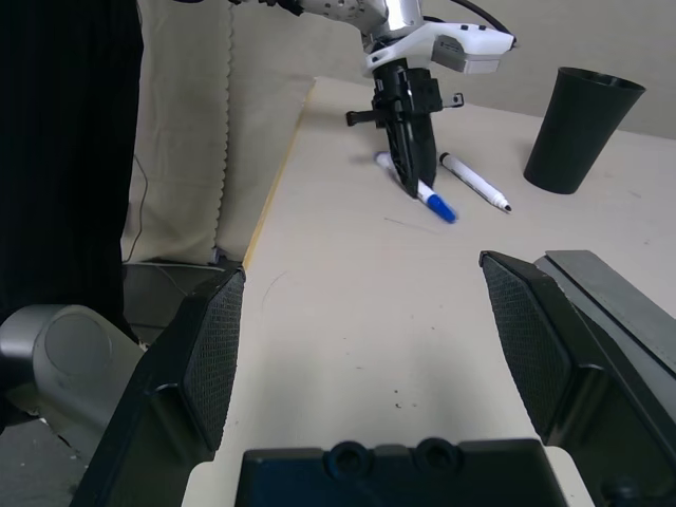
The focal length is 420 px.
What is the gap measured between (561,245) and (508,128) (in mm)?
276

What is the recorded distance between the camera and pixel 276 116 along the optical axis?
944 millimetres

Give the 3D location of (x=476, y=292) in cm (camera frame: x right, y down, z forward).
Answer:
(9.7, 2.6, 27.9)

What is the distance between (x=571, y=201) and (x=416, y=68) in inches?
7.95

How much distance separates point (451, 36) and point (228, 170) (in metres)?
0.78

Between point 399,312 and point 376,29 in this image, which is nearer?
point 399,312

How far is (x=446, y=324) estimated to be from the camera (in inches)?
9.89

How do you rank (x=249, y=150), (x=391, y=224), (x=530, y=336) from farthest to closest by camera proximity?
(x=249, y=150) → (x=391, y=224) → (x=530, y=336)

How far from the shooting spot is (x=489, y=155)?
18.45 inches

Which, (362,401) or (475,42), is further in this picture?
(475,42)

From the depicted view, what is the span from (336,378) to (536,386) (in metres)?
0.13

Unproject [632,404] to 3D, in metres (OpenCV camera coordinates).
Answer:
(0.051, 0.026, 0.070)

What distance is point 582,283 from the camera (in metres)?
0.26

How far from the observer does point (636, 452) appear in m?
0.07

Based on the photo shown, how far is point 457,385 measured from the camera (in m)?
0.22

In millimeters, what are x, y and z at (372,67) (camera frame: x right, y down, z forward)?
(36, -168, 374)

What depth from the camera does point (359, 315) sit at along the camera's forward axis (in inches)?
9.75

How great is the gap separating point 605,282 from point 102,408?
42.6cm

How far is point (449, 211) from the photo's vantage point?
0.34m

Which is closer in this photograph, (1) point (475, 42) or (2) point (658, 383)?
(2) point (658, 383)

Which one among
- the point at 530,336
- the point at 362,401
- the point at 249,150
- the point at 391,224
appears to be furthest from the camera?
the point at 249,150

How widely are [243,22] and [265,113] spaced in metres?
0.19

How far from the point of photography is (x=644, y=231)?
0.38 m
